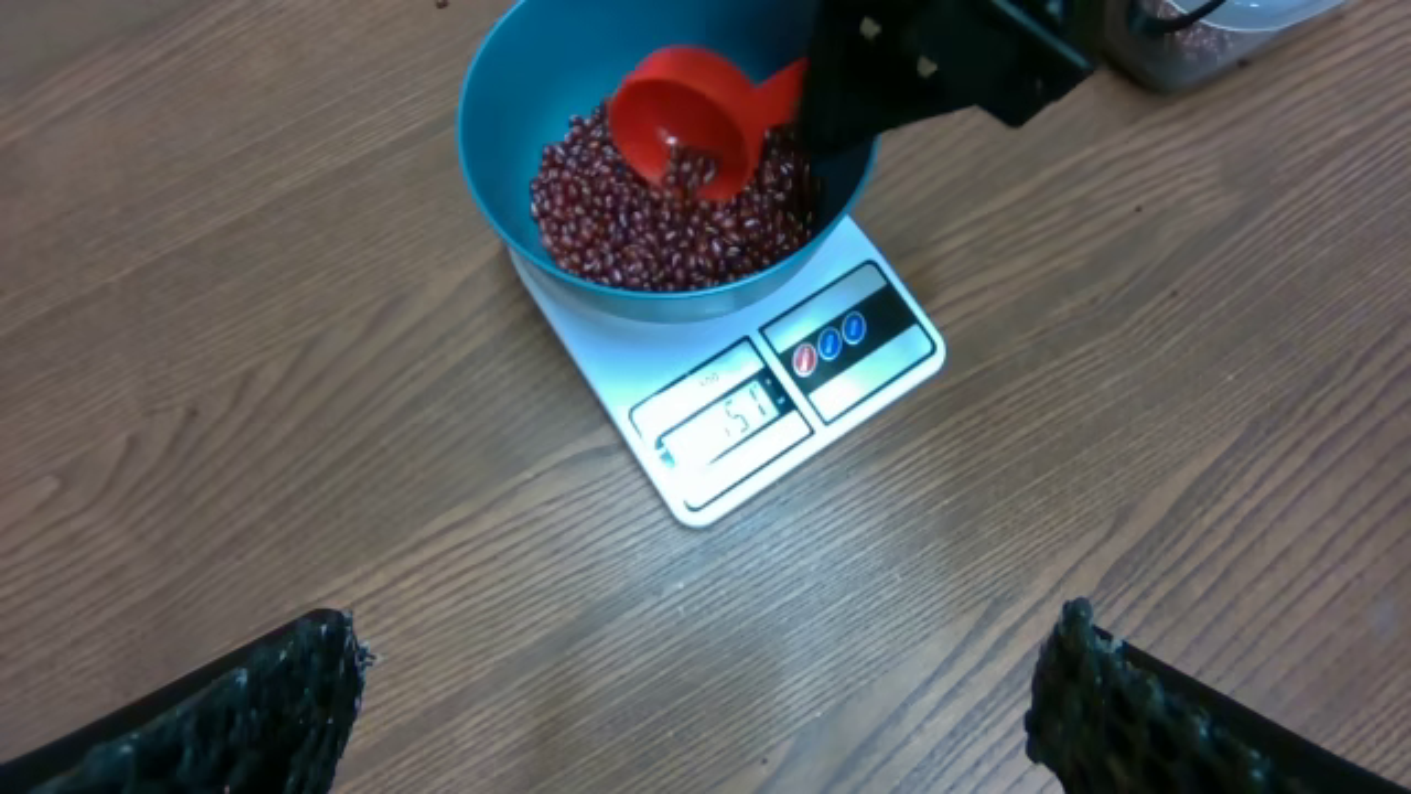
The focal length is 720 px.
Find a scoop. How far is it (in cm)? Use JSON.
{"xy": [688, 102], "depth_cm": 27.9}
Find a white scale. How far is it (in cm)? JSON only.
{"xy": [737, 389], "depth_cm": 33.3}
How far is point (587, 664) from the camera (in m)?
0.31
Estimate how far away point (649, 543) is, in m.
0.33
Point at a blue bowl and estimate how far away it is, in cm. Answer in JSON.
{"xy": [561, 51], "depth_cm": 32.4}
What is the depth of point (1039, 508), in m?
0.33
